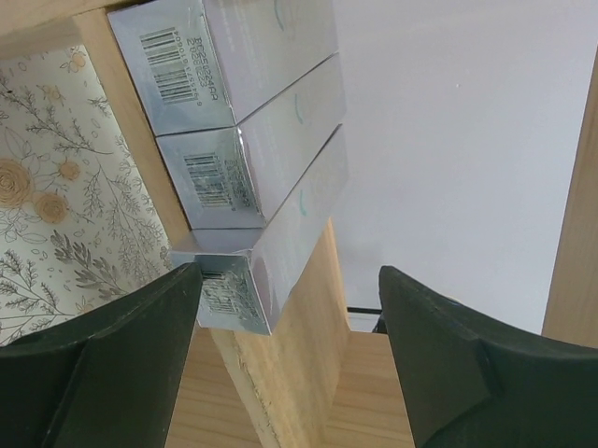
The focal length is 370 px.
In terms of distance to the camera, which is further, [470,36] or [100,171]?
[470,36]

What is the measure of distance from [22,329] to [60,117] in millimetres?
188

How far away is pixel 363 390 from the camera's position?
0.39 metres

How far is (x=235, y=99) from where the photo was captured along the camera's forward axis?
0.13m

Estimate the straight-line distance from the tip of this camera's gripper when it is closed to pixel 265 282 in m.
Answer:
0.01

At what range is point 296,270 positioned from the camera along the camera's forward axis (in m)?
0.19

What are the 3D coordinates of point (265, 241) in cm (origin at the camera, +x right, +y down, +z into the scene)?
(-1.1, 0.6, 15.3)

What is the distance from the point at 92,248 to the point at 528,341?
1.241ft

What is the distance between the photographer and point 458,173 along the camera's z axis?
1.798 feet

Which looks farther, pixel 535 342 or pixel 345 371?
pixel 345 371

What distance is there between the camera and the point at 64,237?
0.33 m

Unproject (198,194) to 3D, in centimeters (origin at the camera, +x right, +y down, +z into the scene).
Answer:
(-3.8, -1.4, 15.1)

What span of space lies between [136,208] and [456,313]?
388 mm

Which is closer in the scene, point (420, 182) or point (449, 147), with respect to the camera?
point (449, 147)

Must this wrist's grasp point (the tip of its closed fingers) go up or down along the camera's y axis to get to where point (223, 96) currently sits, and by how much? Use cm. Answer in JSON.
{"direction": "up", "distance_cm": 6.3}

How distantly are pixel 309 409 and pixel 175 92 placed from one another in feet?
0.92

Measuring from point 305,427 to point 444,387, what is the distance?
257mm

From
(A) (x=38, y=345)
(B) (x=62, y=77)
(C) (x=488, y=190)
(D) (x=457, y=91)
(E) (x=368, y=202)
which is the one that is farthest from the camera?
(E) (x=368, y=202)

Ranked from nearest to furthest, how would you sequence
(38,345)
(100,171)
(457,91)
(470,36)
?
(38,345), (100,171), (470,36), (457,91)

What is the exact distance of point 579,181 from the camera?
0.27m

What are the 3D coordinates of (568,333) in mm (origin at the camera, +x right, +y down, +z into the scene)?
(221, 85, 289)

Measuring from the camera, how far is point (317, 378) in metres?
0.33

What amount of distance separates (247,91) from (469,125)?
434 mm

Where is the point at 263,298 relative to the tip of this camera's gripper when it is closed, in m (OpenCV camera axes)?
(-0.011, 0.012, 0.004)

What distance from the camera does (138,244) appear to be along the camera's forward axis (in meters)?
0.41

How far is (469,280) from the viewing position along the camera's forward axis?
30.35 inches

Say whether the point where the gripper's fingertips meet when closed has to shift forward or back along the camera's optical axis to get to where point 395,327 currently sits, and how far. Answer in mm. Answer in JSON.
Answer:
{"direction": "back", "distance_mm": 26}
